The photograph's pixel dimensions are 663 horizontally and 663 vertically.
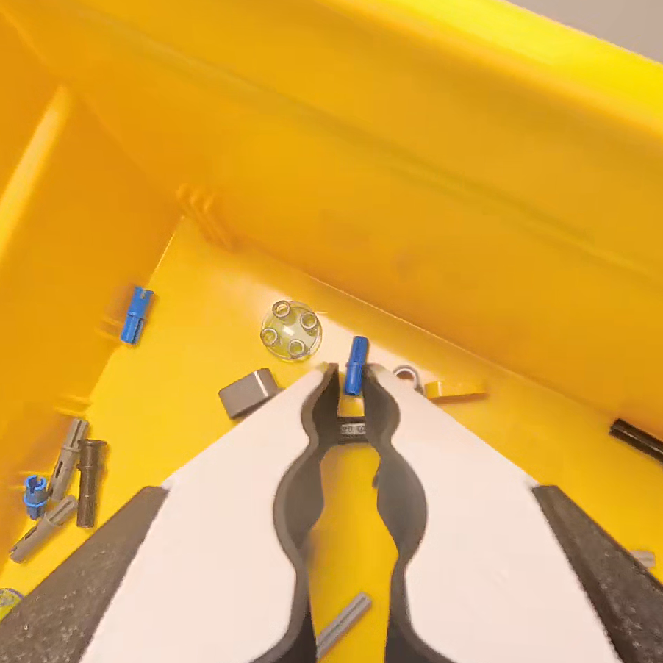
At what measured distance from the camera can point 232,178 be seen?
0.131 metres

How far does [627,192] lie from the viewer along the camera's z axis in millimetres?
71

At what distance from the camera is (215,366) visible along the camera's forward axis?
16.5cm

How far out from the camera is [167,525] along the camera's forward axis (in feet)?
0.278

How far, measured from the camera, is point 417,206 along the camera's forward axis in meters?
0.101

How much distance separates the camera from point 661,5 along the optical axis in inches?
6.69

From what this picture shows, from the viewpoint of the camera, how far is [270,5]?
0.075 m
